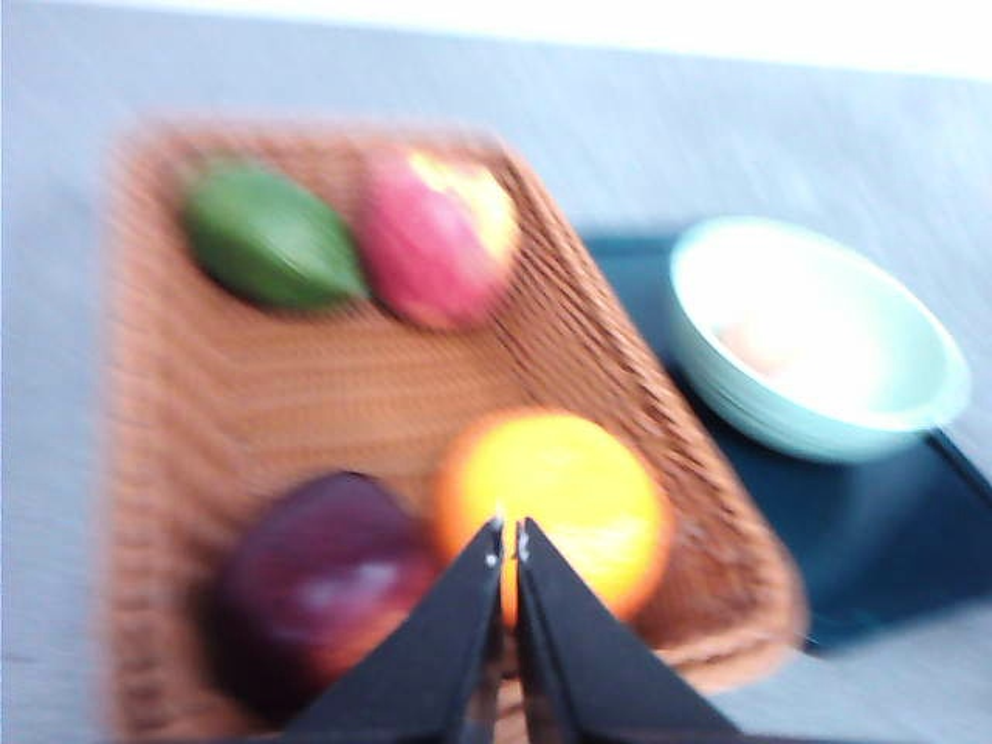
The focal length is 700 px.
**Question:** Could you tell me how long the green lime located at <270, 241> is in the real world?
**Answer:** 9.1 cm.

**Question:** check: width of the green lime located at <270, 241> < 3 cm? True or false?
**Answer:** False.

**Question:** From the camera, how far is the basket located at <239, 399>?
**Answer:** 29.9 cm.

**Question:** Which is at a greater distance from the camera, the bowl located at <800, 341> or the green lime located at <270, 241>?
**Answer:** The bowl.

